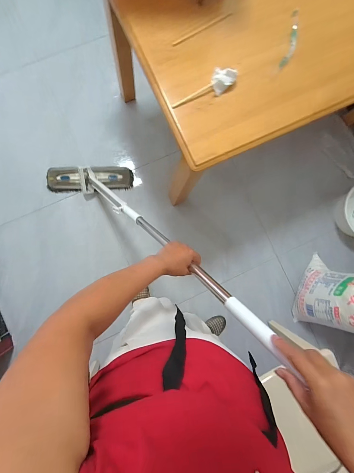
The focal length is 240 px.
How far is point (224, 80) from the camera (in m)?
0.603
